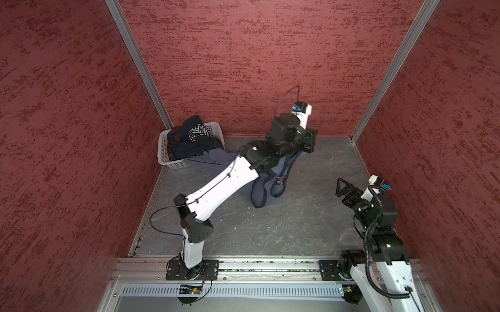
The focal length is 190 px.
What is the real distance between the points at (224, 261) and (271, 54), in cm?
93.3
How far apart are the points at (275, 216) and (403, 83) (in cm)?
86.4
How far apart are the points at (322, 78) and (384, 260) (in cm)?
81.7
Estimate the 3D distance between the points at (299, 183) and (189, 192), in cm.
58.9
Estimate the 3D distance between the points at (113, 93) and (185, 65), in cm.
33.7
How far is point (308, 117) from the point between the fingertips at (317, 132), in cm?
10.3
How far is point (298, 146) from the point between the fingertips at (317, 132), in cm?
13.7
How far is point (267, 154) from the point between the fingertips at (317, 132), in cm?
26.1
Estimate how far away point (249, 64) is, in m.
0.902
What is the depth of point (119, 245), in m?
0.777
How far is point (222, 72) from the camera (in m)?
0.933
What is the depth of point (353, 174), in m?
1.063
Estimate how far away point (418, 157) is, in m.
0.788
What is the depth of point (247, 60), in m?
0.882
